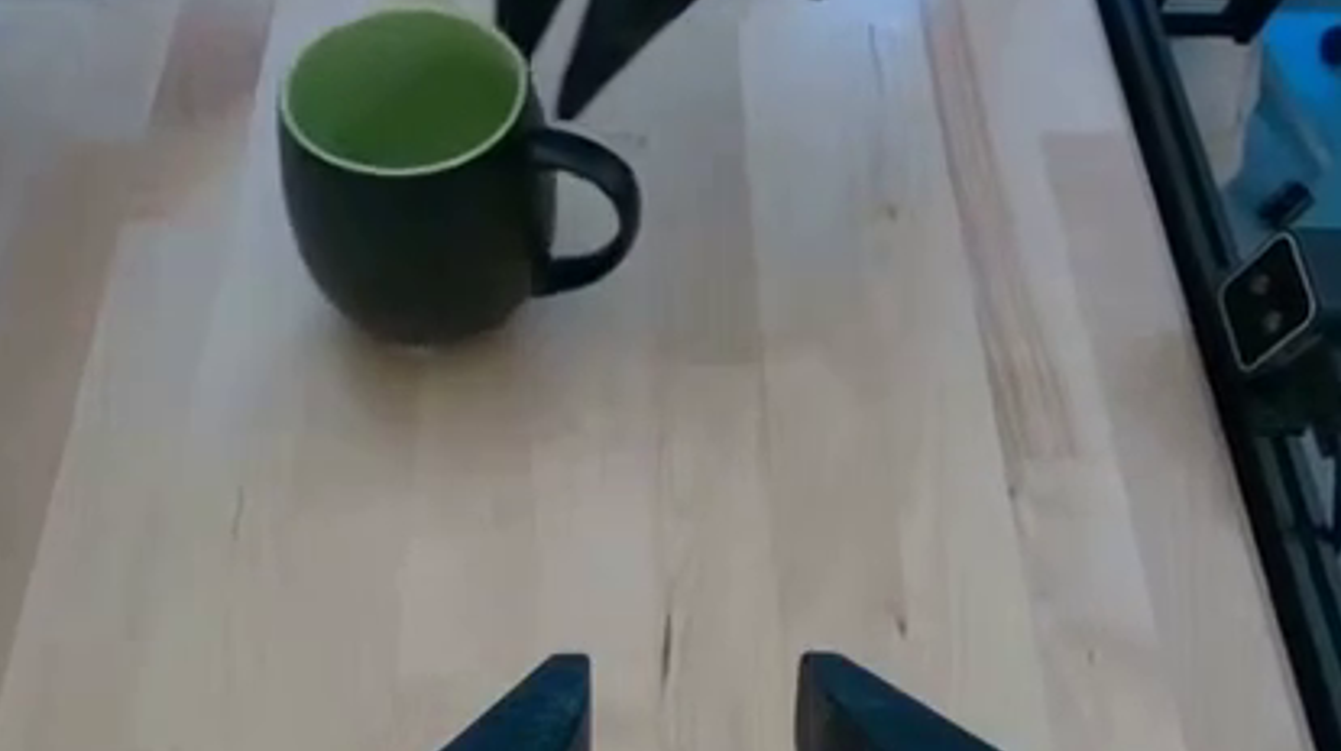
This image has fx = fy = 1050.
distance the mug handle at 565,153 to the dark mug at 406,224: 0.063 metres.
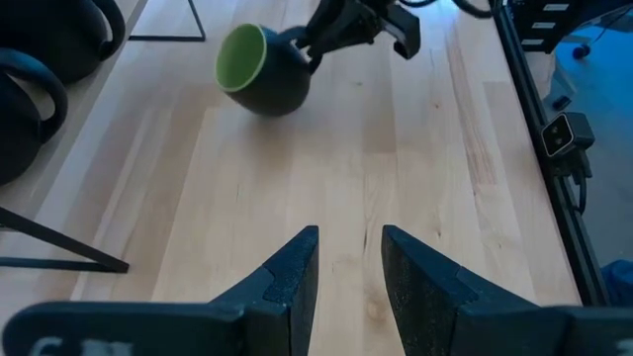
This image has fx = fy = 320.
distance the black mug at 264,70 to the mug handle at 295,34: 0.064 metres.
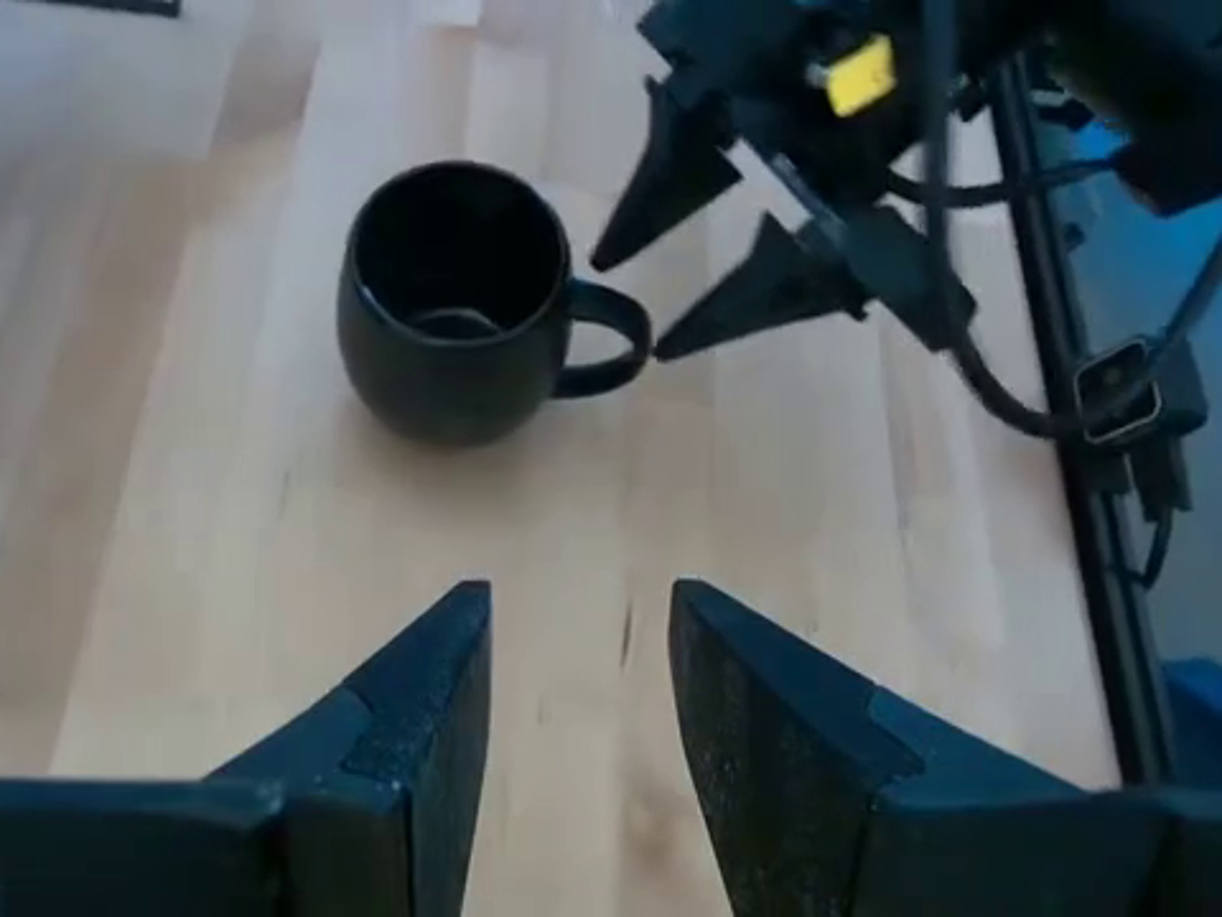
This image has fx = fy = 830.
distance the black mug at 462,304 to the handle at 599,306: 0.072 metres.
